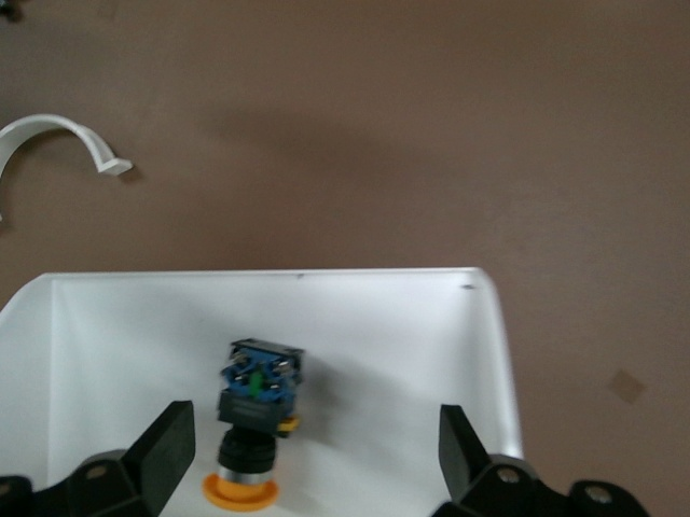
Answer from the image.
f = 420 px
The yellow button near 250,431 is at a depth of 0.22m.
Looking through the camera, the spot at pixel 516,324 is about 0.42m away.
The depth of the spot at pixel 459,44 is 0.43m.
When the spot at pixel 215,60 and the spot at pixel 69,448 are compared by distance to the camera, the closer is the spot at pixel 69,448.
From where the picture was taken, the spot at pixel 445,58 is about 0.43m away.
